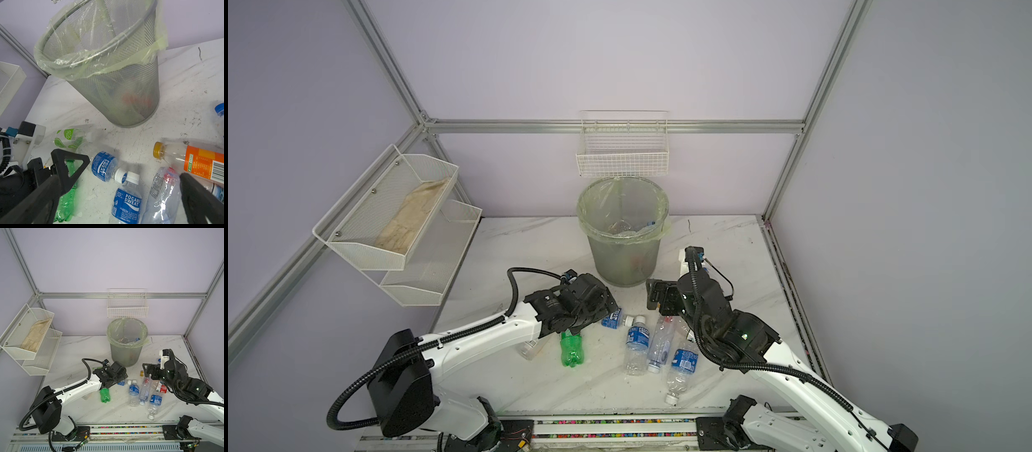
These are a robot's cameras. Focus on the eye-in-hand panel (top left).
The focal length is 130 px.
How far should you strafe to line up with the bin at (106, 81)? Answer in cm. The sideways correction needed to align the end effector with the bin at (106, 81) is 2.0 centimeters to the left.
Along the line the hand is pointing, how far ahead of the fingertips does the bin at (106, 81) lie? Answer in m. The along-axis distance from the fingertips to the bin at (106, 81) works out to 0.163 meters.
